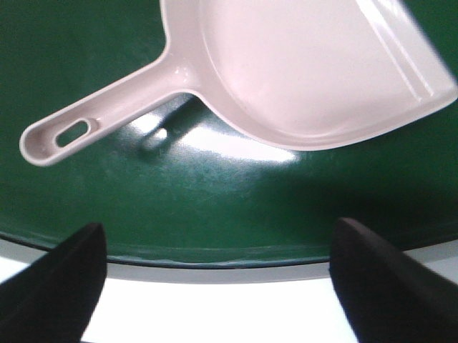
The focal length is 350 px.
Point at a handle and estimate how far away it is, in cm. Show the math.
Position in the image: (131, 96)
Endpoints: (22, 154), (179, 72)
Size in the image = sqrt((179 - 22)^2 + (154 - 72)^2) = 177 px
Actual size ≈ 12.4 cm
Depth = focal length * actual size / size in the image = 350 * 12.4 / 177 = 24.5 cm
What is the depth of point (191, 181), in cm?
32.5
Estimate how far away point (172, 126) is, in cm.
32.7
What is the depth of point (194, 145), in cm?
32.4
